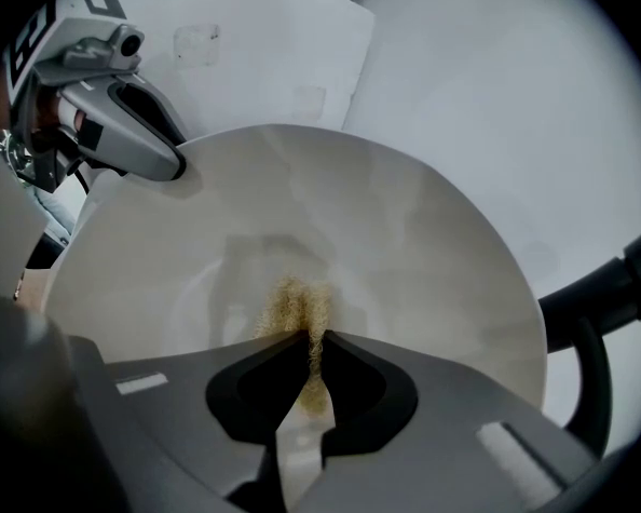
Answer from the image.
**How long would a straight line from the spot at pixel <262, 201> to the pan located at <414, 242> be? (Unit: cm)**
12.6

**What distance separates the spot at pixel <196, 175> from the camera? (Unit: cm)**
10.2

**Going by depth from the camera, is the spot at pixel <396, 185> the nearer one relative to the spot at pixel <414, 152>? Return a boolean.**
true

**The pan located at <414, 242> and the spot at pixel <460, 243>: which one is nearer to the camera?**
spot at pixel <460, 243>

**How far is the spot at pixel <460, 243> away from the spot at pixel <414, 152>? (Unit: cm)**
16.8

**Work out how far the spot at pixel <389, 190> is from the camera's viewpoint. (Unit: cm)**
10.9

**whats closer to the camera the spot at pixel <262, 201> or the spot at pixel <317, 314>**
spot at pixel <317, 314>

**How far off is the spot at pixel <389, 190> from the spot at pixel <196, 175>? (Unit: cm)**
14.9

